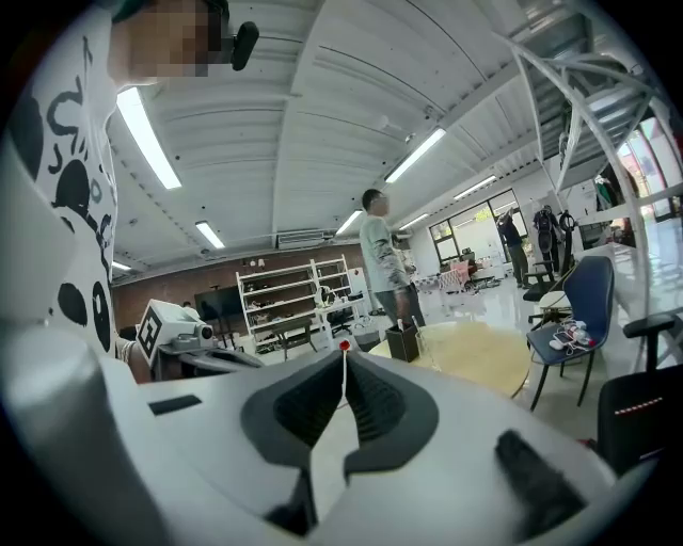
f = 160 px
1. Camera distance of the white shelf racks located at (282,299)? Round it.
449 cm
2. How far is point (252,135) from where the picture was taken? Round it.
142 cm
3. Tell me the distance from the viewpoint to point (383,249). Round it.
117 cm
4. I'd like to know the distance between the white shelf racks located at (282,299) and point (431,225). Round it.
547 cm
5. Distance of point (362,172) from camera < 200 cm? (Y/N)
N
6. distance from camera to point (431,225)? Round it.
512 cm
